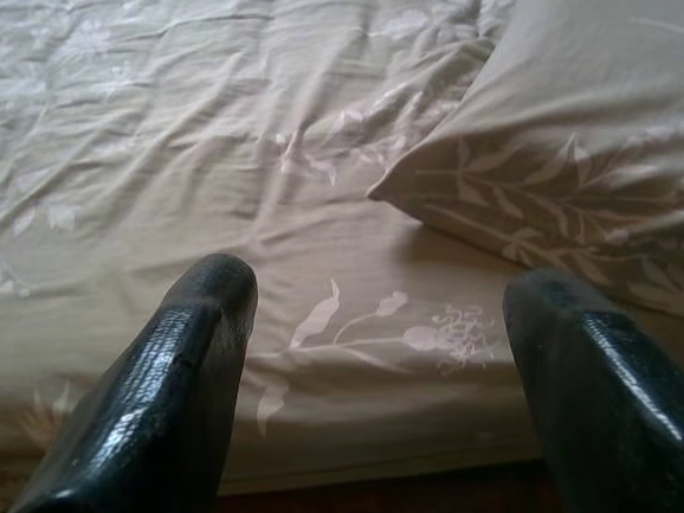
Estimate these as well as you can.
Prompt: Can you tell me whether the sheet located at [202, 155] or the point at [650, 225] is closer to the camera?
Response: the point at [650, 225]

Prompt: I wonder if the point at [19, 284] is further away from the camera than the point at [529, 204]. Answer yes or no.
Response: yes

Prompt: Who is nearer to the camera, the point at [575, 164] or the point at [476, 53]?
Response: the point at [575, 164]

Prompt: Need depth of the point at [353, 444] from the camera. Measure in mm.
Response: approximately 417 millimeters

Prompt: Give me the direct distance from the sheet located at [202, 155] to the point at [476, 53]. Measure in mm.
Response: approximately 342 millimeters

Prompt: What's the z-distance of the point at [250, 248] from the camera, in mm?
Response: approximately 457 millimeters

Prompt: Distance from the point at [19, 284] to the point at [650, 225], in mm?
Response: approximately 548 millimeters

